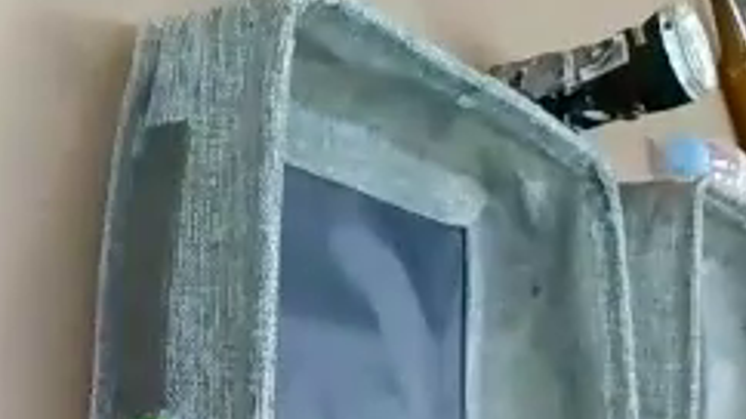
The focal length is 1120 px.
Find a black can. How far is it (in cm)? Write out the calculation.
Location: (648, 69)
Opposite edges: (596, 45), (621, 117)
Apparent size = sqrt((621 - 596)^2 + (117 - 45)^2) = 76 px
Physical size ≈ 4.3 cm
Depth = focal length * physical size / apparent size = 1120 * 4.3 / 76 = 63.4 cm
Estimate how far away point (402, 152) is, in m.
0.541
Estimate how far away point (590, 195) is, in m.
0.580
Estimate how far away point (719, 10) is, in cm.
102.1
